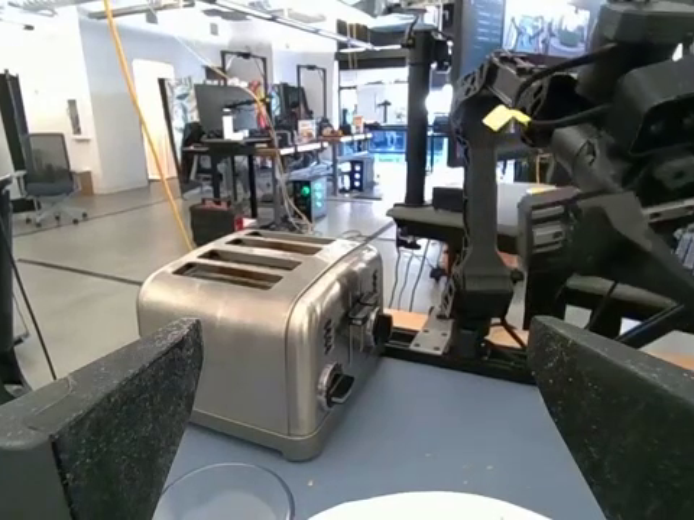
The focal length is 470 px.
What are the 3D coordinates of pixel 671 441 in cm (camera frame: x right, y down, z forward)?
(5.0, 2.8, 7.3)

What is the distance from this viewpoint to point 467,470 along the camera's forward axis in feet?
1.782

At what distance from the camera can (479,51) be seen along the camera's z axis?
3.090 feet

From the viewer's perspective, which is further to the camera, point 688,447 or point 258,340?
point 258,340

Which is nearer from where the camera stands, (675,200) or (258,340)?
(675,200)

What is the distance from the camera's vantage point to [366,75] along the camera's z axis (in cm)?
532.5

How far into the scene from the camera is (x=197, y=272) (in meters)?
0.589

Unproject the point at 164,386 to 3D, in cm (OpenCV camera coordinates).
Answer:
(-3.5, 2.4, 8.8)

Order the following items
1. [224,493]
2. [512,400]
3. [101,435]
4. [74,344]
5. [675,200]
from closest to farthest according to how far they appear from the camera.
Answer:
1. [101,435]
2. [675,200]
3. [224,493]
4. [512,400]
5. [74,344]

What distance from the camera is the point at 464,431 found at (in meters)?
0.616

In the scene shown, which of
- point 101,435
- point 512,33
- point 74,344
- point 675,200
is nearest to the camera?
point 101,435

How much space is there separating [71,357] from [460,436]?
2814 mm

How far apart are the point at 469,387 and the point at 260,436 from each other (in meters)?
0.335

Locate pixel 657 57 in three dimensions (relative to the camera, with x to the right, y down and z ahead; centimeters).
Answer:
(21.6, -14.2, 33.5)

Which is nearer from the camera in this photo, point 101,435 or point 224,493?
point 101,435

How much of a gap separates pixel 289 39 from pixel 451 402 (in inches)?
223.04

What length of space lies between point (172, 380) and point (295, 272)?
19.35 inches

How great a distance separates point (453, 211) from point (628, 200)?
94.8 centimetres

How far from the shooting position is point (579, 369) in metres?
0.092

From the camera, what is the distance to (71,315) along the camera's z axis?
331.4cm

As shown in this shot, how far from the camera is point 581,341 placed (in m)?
0.092

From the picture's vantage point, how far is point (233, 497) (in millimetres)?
486

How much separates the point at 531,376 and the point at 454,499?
11.87 inches
